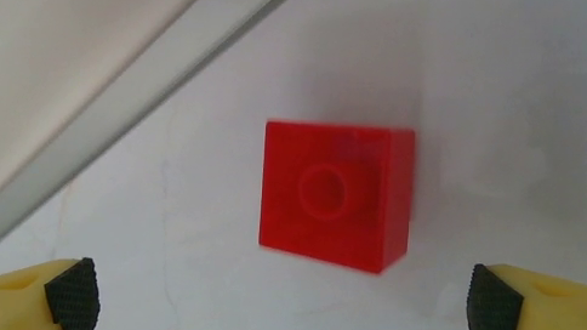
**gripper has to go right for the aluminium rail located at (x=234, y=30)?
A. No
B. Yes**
A. No

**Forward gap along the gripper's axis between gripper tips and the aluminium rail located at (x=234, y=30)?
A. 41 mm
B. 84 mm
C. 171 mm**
B. 84 mm

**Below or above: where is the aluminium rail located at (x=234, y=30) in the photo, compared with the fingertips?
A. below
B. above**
B. above

